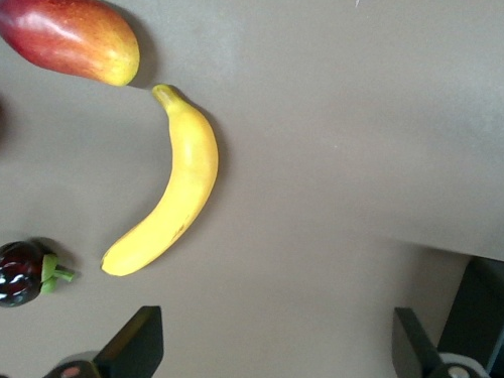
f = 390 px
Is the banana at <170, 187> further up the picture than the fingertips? yes
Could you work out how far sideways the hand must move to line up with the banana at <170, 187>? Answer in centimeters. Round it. left: 10
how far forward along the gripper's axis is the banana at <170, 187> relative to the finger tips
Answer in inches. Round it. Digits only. 7
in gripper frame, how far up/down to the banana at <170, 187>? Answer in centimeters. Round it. up: 4
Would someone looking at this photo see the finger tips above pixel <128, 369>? yes
